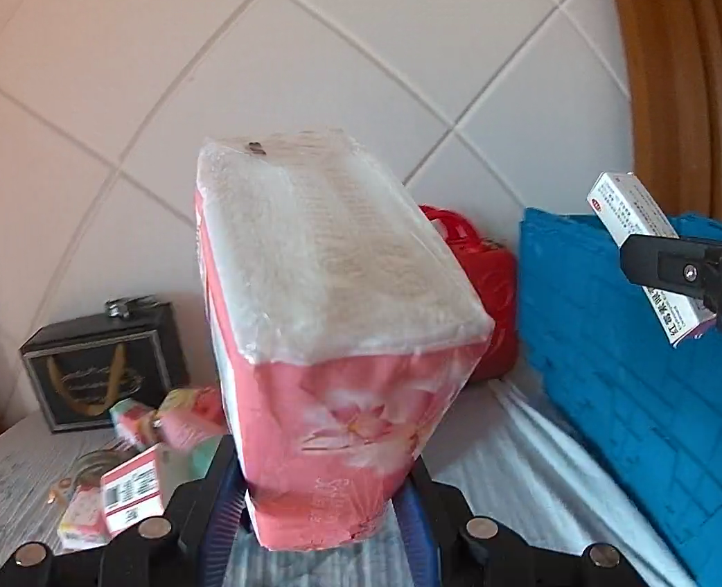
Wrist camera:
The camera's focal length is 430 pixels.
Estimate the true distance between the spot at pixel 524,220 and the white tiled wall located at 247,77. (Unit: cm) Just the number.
48.5

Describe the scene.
A gripper holds a pink and white plastic-wrapped package with a flower design above a cloth-covered surface. Behind it are a black box with a gold ribbon handle, a pile of small packages, a red container and a large blue bin. On the right, another gripper holds a small white box near the bin.

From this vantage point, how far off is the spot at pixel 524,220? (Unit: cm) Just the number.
58.5

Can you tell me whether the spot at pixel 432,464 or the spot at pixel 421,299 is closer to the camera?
spot at pixel 421,299

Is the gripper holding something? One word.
Yes

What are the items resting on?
A table covered with light cloth

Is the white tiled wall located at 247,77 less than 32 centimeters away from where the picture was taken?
no

